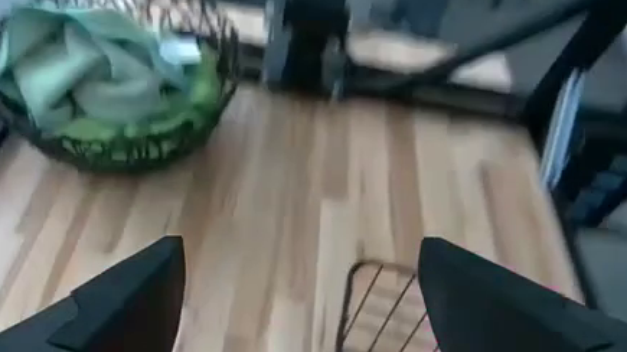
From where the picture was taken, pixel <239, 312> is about 48.1 cm away.
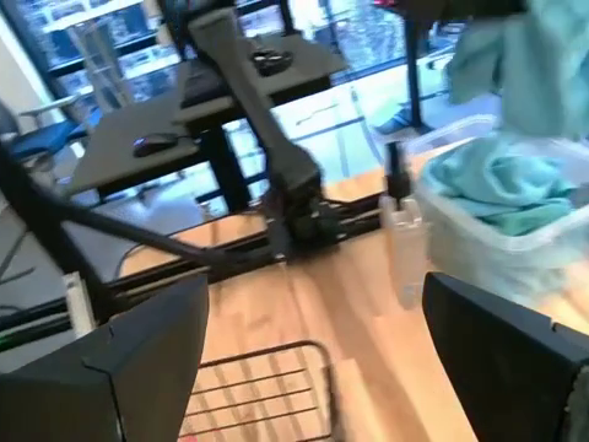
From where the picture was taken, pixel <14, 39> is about 286.2 cm away.
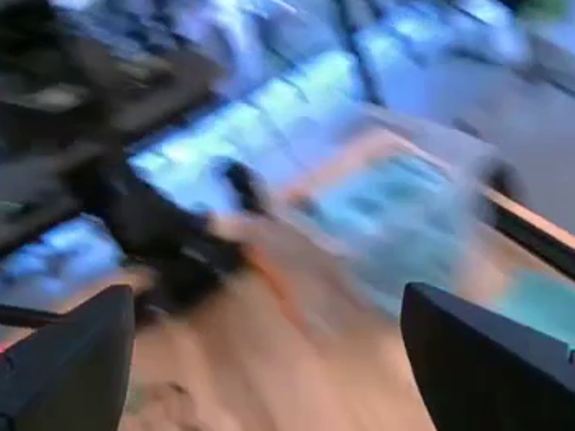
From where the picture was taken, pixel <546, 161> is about 213.8 cm away.
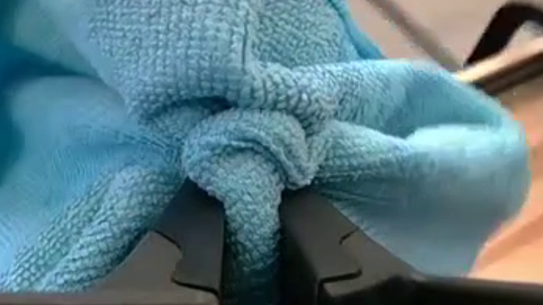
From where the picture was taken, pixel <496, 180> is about 11.3 cm away.
